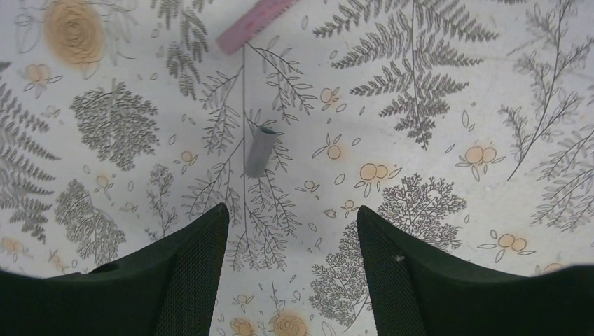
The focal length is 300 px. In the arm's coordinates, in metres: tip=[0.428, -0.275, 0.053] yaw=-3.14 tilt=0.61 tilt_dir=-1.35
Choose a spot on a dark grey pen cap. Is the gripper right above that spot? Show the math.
Dark grey pen cap: pixel (265, 136)
Going straight down, the gripper lands at: (305, 181)
Offset right in the image ~ -0.024 m
Offset up in the image ~ 0.029 m
Image right, in the arm's axes = (cos(yaw), sin(yaw)) = (cos(-3.14), sin(-3.14)) = (-1.000, -0.002)
Image up, in the arm's axes = (-sin(yaw), cos(yaw)) = (0.002, -1.000)
Move = offset right * image right + offset up * image up = -0.024 * (-1.000, -0.002) + 0.029 * (0.002, -1.000) = (0.024, -0.029) m
Target = tip + move = (0.428, -0.275) + (0.024, -0.029) = (0.452, -0.304) m
Length of the move = sqrt(0.024**2 + (-0.029)**2) = 0.038 m
Lined up (within 0.02 m)? 0.038 >= 0.02, so no
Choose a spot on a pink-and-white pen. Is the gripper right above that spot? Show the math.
Pink-and-white pen: pixel (228, 43)
Going straight down, the gripper lands at: (305, 181)
Offset right in the image ~ -0.042 m
Offset up in the image ~ 0.080 m
Image right, in the arm's axes = (cos(yaw), sin(yaw)) = (cos(-3.14), sin(-3.14)) = (-1.000, -0.002)
Image up, in the arm's axes = (-sin(yaw), cos(yaw)) = (0.002, -1.000)
Move = offset right * image right + offset up * image up = -0.042 * (-1.000, -0.002) + 0.080 * (0.002, -1.000) = (0.042, -0.080) m
Target = tip + move = (0.428, -0.275) + (0.042, -0.080) = (0.470, -0.355) m
Length of the move = sqrt(0.042**2 + (-0.080)**2) = 0.090 m
Lined up (within 0.02 m)? 0.090 >= 0.02, so no
